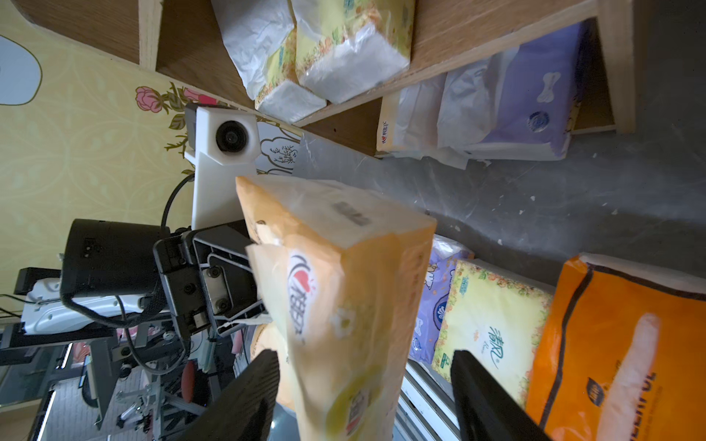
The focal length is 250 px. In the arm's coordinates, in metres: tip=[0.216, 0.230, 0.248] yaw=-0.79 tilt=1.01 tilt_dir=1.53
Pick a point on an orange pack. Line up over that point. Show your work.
Orange pack: pixel (619, 380)
Going straight down, the gripper lands at: (520, 315)
Error right in the image ~ 0.059 m
Error up in the image ~ -0.027 m
Image right, in the arm's axes = (cos(yaw), sin(yaw)) = (cos(-0.79), sin(-0.79)) = (0.704, -0.710)
Image up, in the arm's axes = (-sin(yaw), cos(yaw)) = (0.710, 0.704)
Move = error right * image right + error up * image up = 0.059 * (0.704, -0.710) + (-0.027) * (0.710, 0.704) = (0.022, -0.061) m
New position = tip + move = (0.216, 0.230) + (0.022, -0.061) = (0.238, 0.169) m
Distance to move = sqrt(0.022**2 + (-0.061)**2) = 0.065 m
Already lined up (within 0.02 m)? 0.065 >= 0.02, so no
